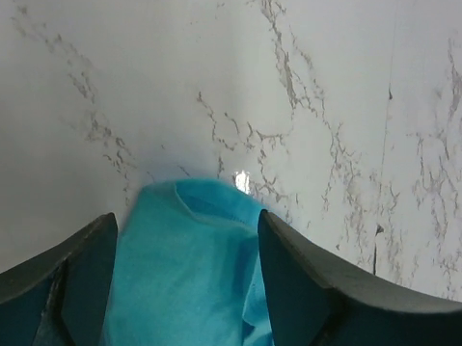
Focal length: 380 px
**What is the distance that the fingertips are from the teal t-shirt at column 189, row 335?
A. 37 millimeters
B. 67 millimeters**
B

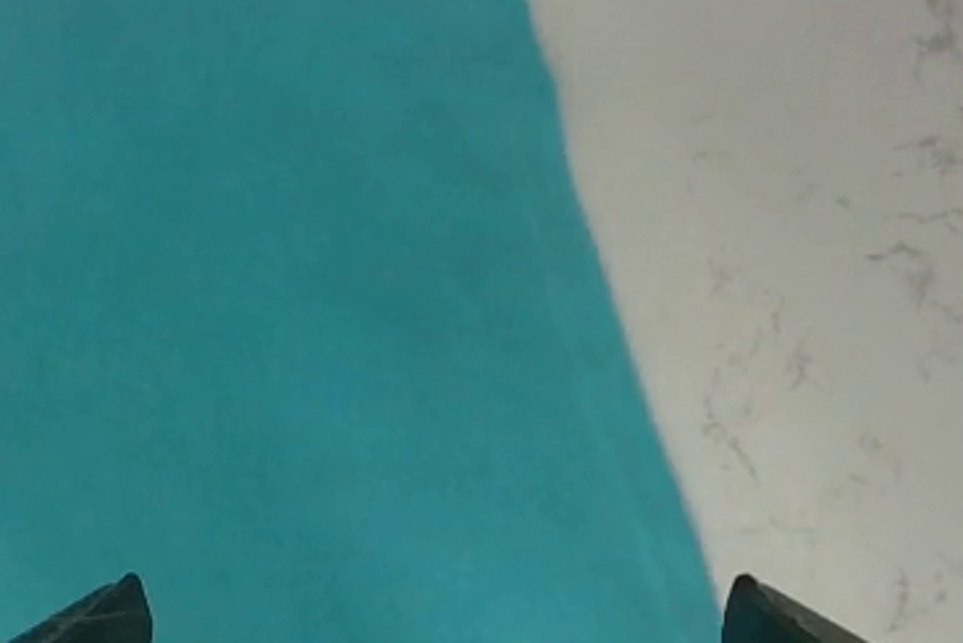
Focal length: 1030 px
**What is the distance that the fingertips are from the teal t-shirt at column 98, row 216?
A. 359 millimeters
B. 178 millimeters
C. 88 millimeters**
B

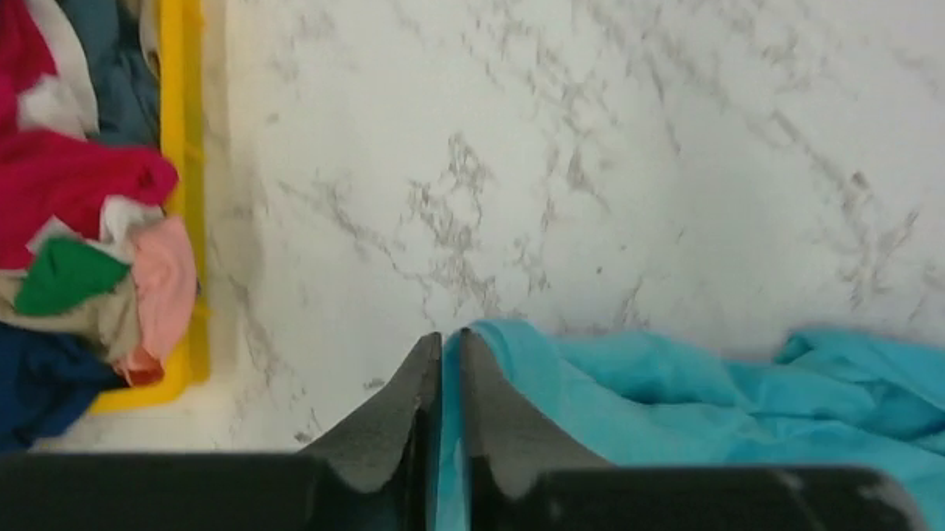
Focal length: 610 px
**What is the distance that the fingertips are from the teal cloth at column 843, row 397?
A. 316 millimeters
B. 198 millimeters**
A

